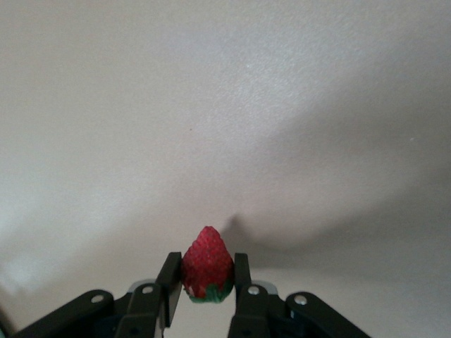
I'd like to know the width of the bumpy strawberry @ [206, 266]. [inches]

It's about 1.1 inches across.

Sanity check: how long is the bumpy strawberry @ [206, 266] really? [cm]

Roughly 4.0 centimeters.

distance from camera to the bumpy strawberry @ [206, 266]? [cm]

I'd estimate 13.8 centimeters.

